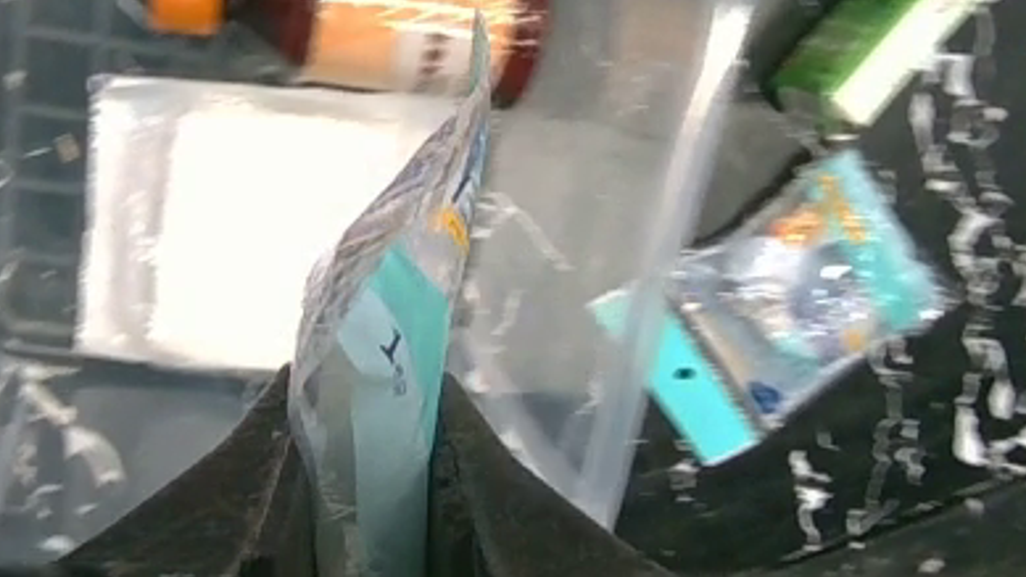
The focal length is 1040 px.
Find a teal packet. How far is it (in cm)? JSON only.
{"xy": [402, 299], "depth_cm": 10.5}
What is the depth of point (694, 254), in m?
0.334
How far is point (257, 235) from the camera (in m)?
0.295
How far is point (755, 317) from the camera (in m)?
0.336
